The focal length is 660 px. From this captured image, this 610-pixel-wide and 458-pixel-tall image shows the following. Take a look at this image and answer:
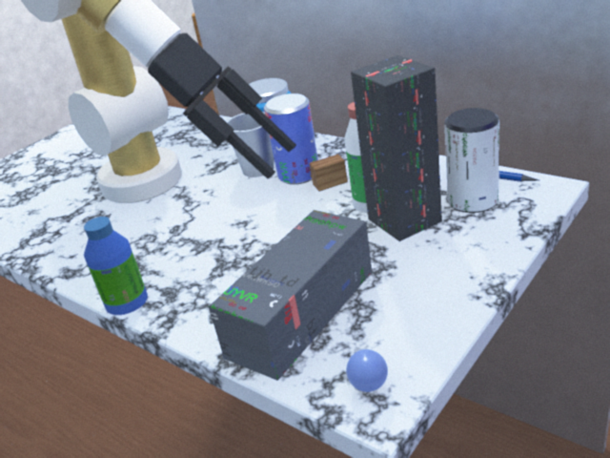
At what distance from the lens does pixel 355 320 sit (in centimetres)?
71.9

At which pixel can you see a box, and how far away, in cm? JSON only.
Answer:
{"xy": [292, 293], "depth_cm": 65.5}

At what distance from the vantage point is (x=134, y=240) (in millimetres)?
930

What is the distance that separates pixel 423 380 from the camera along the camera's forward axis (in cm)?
63.2

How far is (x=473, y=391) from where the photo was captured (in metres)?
1.660

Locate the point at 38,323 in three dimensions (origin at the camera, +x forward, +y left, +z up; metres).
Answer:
(2.239, 0.907, -0.323)

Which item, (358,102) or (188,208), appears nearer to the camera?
(358,102)

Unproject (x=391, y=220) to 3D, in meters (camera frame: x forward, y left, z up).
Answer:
(0.826, -0.108, 0.010)

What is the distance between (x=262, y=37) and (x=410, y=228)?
2.650 feet

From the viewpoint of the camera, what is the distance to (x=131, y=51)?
2.468ft

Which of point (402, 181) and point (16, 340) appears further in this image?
point (16, 340)

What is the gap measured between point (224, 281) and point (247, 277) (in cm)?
13.3

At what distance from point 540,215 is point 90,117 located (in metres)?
0.645

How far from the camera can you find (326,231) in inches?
29.11

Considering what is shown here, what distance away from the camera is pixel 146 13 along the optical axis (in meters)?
0.734

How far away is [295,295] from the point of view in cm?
65.4

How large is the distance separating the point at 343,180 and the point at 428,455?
883mm

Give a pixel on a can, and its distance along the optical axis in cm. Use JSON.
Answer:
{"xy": [299, 130], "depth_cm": 94.7}

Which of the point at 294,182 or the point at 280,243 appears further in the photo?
the point at 294,182
